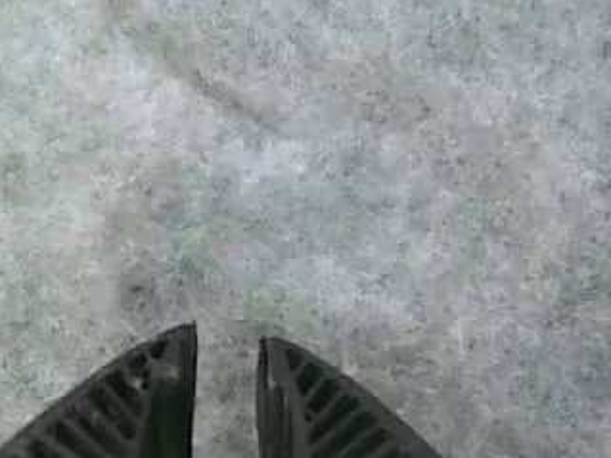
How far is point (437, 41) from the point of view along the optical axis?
14.7 centimetres

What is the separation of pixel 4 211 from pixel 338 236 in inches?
2.15

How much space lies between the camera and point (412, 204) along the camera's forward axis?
0.471ft

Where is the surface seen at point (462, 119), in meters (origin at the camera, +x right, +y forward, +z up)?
(0.026, 0.145, 0.018)

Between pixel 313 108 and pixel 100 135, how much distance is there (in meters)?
0.036

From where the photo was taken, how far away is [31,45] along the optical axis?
14.4 cm

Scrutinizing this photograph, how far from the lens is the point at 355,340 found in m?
0.141

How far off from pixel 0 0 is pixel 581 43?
3.88 inches

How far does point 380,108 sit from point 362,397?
2.09 inches

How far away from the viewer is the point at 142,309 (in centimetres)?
14.0

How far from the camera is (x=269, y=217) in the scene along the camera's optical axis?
142 millimetres

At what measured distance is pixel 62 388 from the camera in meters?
0.138

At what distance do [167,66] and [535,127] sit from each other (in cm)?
6.3

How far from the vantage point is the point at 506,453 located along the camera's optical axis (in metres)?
0.139

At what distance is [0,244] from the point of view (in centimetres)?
14.0

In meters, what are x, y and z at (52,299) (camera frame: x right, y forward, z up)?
(-0.041, 0.140, -0.011)

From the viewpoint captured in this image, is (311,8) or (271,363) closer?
(271,363)

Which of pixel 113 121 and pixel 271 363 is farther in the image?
pixel 113 121

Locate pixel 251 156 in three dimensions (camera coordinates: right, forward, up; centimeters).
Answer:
(-0.9, 14.3, 1.2)
